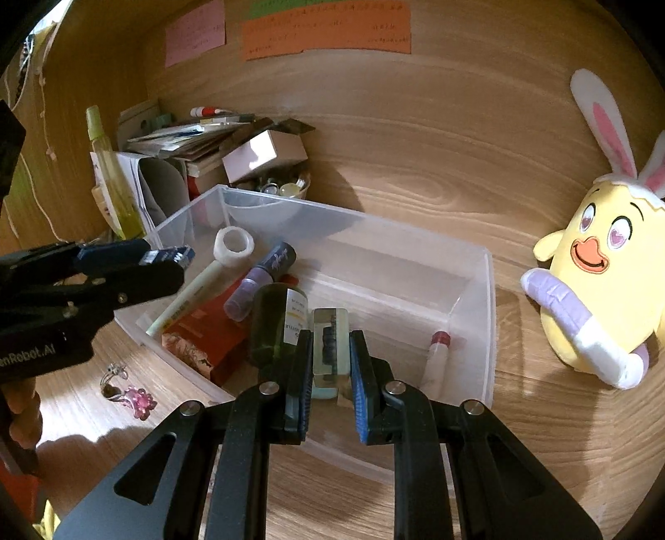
1. Give the depth of pixel (288, 106) relative to the camera.
A) 10.3 in B) 6.7 in
A)
2. If I'm looking through this camera, how far away is pixel (427, 323)?
A) 8.1 in B) 14.0 in
A)
3. Give me the depth of pixel (222, 229).
A) 36.4 in B) 23.1 in C) 9.3 in D) 14.6 in
C)
4. Camera-to-pixel (503, 306) range?
A) 4.3 in B) 6.0 in C) 8.5 in D) 11.9 in
C)
5. is the camera less than 4 in away from pixel (267, 200)
A) No B) Yes
A)
6. Where along the depth axis is pixel (323, 383), counting from the camera?
A) 4.6 in B) 2.3 in
A)
7. More than 20 in between the camera and pixel (301, 78)?
A) No B) Yes
A)
